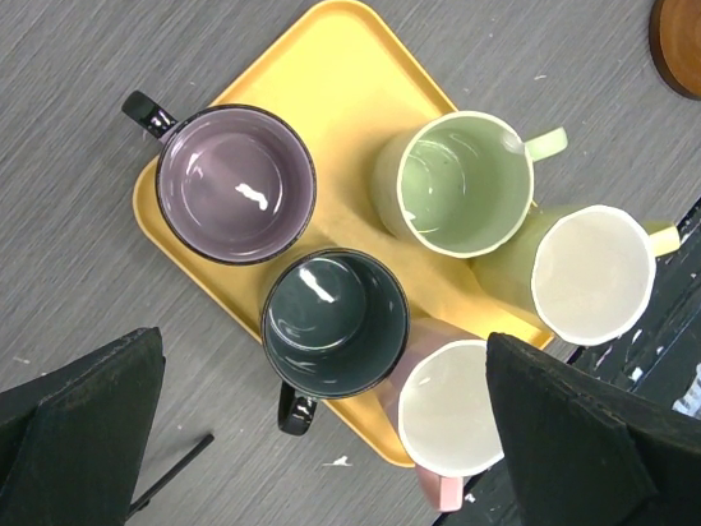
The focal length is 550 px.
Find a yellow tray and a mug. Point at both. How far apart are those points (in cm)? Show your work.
Yellow tray: at (337, 77), depth ≈ 39.7 cm
Mug: at (235, 176), depth ≈ 35.3 cm
Offset across the image ≈ 10.3 cm
Depth offset = 39.7 − 35.3 = 4.4 cm
Distance = √(offset across the image² + depth offset²) = √(10.3² + 4.4²) = 11.2 cm
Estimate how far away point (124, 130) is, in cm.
37.7
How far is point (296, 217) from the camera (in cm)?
32.5
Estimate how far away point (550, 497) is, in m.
0.10
